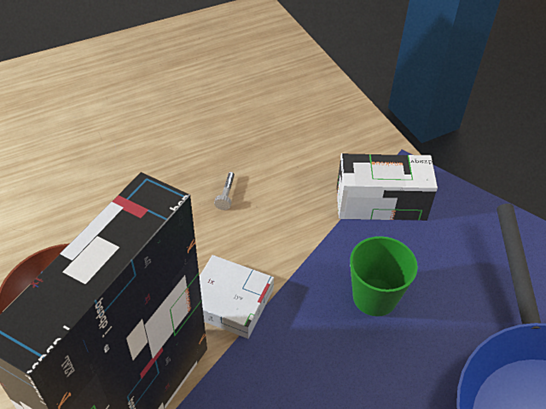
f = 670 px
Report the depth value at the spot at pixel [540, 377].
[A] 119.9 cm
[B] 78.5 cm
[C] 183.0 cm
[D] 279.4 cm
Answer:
[B]
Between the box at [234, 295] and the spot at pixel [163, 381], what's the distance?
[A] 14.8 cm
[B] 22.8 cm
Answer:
[A]
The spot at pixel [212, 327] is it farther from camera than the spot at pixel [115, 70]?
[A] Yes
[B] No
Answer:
[B]
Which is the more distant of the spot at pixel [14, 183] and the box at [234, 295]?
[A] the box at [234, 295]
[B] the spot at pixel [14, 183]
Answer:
[B]
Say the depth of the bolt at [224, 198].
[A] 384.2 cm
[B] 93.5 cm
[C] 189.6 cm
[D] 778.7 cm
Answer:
[B]
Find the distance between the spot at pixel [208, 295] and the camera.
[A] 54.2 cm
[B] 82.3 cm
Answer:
[B]
